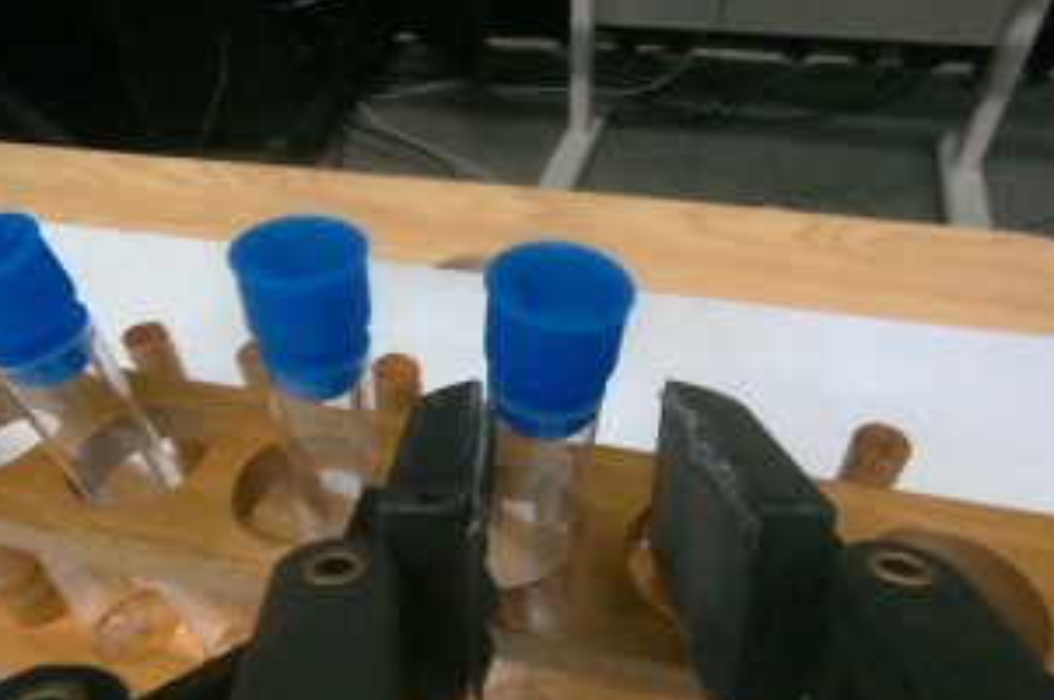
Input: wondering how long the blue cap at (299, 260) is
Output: 2 centimetres
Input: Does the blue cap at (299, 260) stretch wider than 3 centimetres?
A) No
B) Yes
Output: A
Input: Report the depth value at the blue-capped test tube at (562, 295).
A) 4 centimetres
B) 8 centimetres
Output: B
